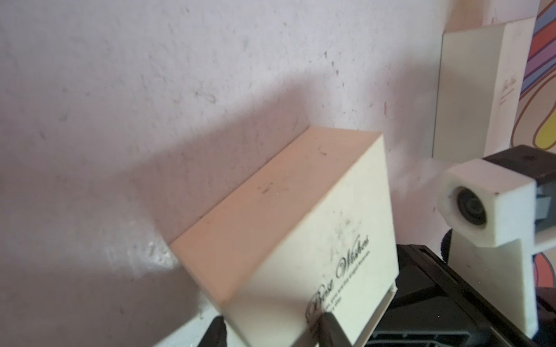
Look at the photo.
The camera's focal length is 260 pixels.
estimated 3D distance, point (343, 262) to point (429, 113): 168mm
viewer distance to point (117, 270): 78mm
sensor-to-point (343, 262) distance: 94mm
3D dist point (305, 31) to point (20, 264): 115mm
point (514, 321)/point (131, 108) closer to camera: point (131, 108)
point (305, 31) depth estimate: 107mm
proximity winner point (429, 113) vs point (20, 264): point (20, 264)
